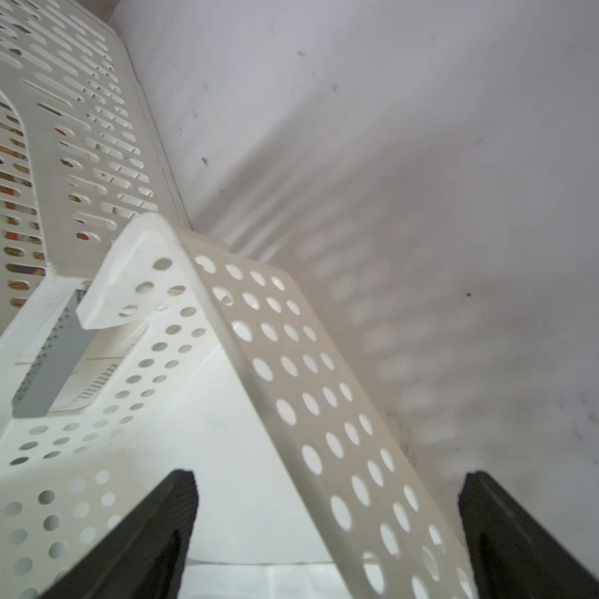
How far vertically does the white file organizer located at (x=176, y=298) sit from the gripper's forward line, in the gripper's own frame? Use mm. up by 14
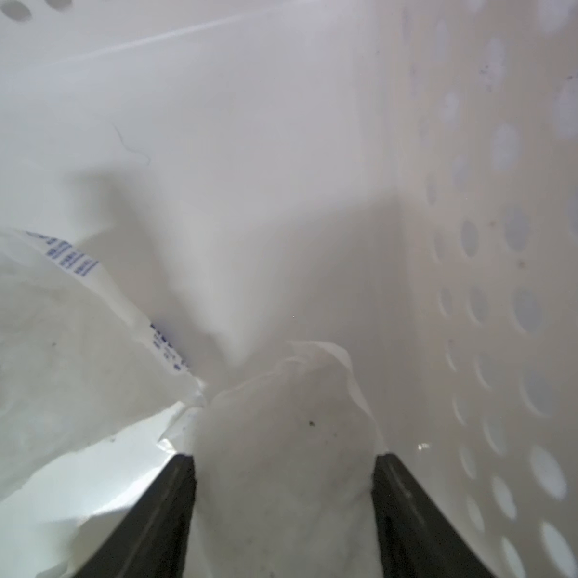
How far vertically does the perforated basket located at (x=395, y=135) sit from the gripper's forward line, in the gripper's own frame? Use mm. up by 82
